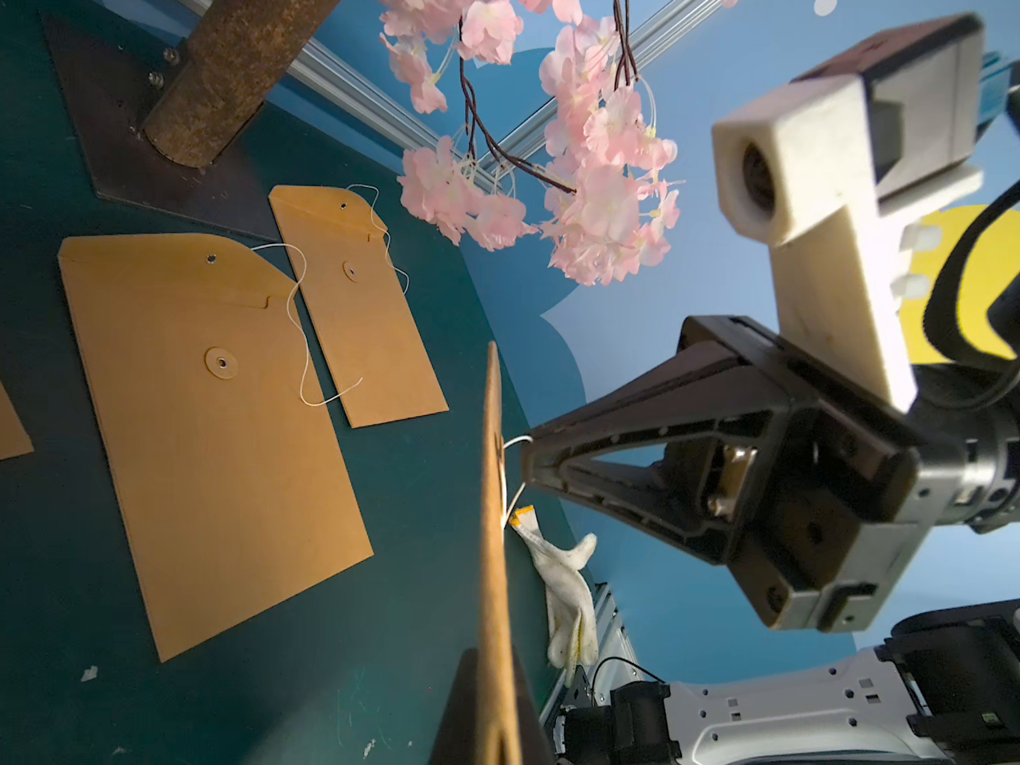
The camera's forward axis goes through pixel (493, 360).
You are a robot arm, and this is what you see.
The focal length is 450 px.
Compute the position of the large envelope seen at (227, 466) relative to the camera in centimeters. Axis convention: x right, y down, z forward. (-17.8, 4.2, 30.7)
